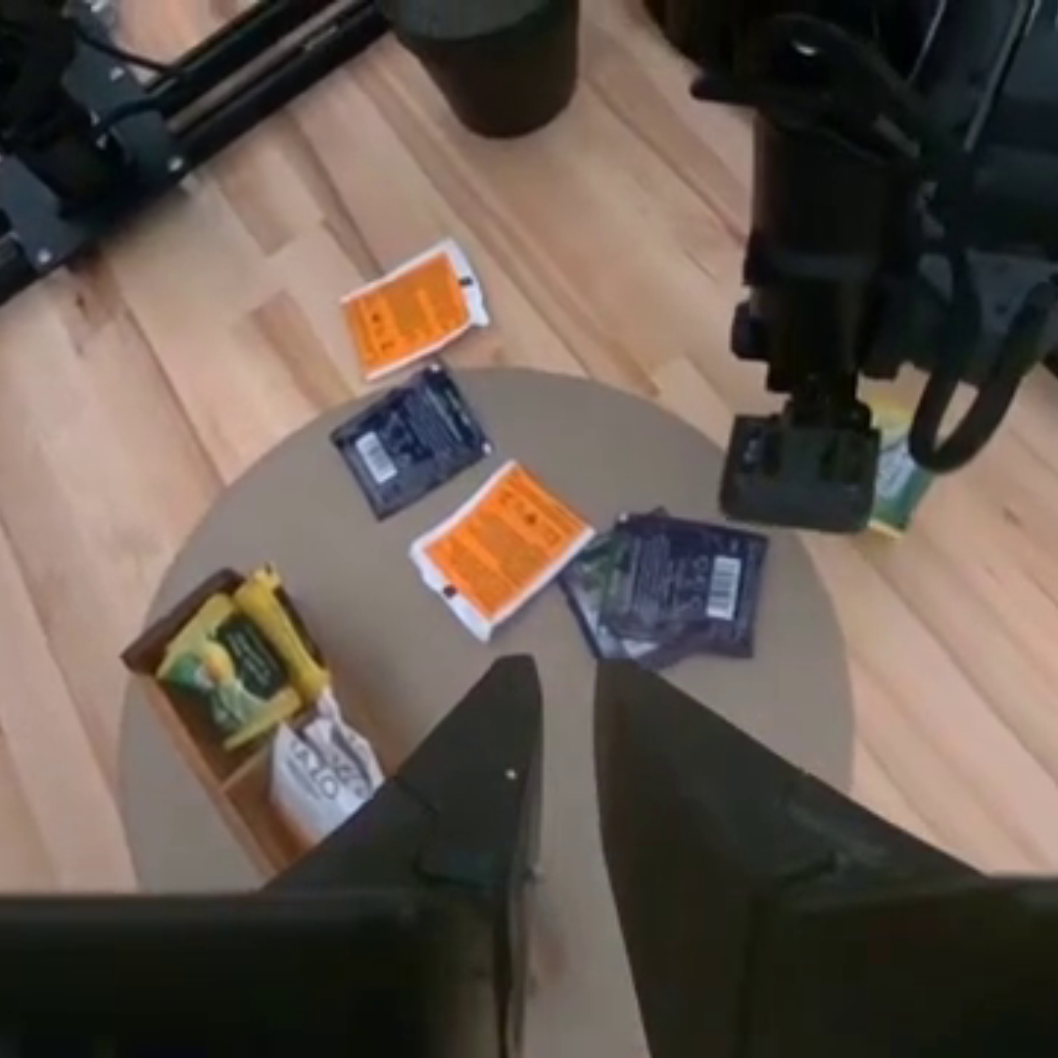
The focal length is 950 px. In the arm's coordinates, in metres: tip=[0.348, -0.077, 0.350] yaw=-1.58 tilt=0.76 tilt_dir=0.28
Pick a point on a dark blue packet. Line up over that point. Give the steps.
Dark blue packet: at (409, 442)
Going straight down, the gripper lands at: (712, 845)
Error right in the image ≈ -0.149 m
Error up in the image ≈ 0.217 m
Image right, in the arm's axes = (cos(yaw), sin(yaw)) = (cos(-1.58), sin(-1.58)) = (-0.009, -1.000)
Image up, in the arm's axes = (-sin(yaw), cos(yaw)) = (1.000, -0.009)
Move = error right × image right + error up × image up = -0.149 × (-0.009, -1.000) + 0.217 × (1.000, -0.009) = (0.218, 0.147) m
Goal = tip + move = (0.348, -0.077) + (0.218, 0.147) = (0.566, 0.070) m
Length of the move = √(0.218² + 0.147²) = 0.263 m
Lined up already (within 0.02 m)? 0.263 ≥ 0.02, so no
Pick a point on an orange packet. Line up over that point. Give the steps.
Orange packet: at (506, 542)
Going straight down, the gripper lands at: (712, 845)
Error right in the image ≈ -0.093 m
Error up in the image ≈ 0.152 m
Image right, in the arm's axes = (cos(yaw), sin(yaw)) = (cos(-1.58), sin(-1.58)) = (-0.009, -1.000)
Image up, in the arm's axes = (-sin(yaw), cos(yaw)) = (1.000, -0.009)
Move = error right × image right + error up × image up = -0.093 × (-0.009, -1.000) + 0.152 × (1.000, -0.009) = (0.153, 0.092) m
Goal = tip + move = (0.348, -0.077) + (0.153, 0.092) = (0.501, 0.015) m
Length of the move = √(0.153² + 0.092²) = 0.179 m
Lined up already (within 0.02 m)? 0.179 ≥ 0.02, so no
